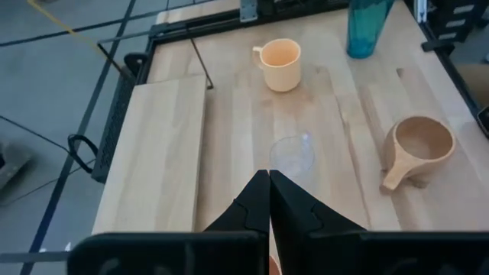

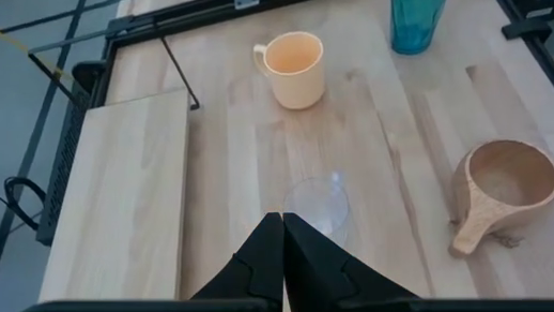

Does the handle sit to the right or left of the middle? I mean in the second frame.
Right

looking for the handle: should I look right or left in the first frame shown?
Right

